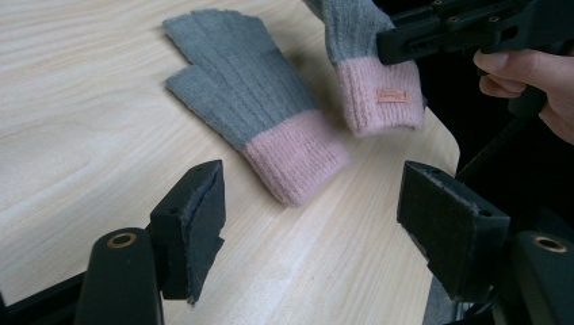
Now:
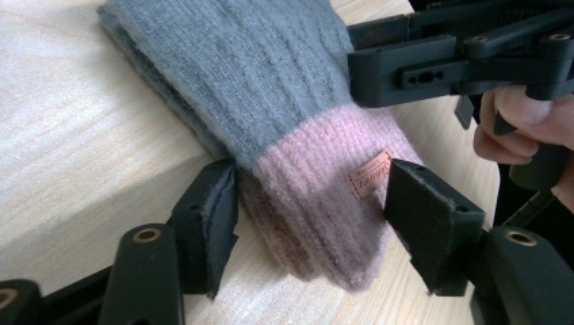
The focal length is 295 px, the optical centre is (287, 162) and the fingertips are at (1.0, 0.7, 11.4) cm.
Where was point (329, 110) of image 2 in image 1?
[296, 111]
